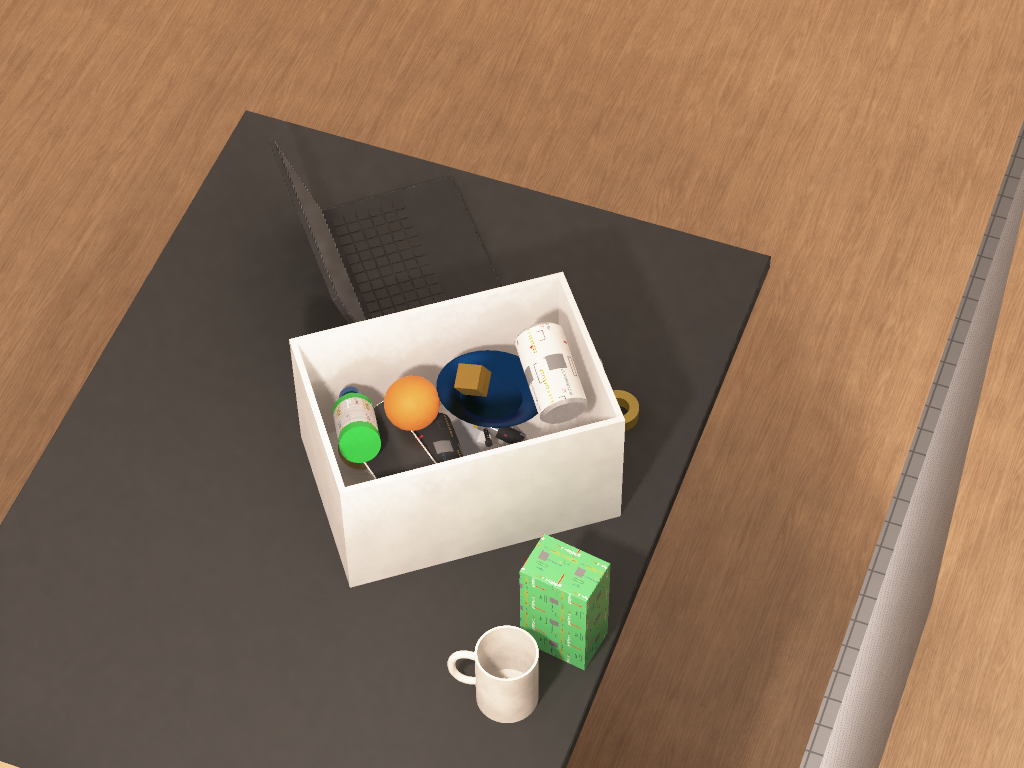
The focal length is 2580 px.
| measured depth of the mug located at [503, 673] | 3.34 m |
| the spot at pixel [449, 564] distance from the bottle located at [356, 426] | 0.24 m |
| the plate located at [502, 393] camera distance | 3.45 m |
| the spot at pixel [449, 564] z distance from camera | 3.45 m |
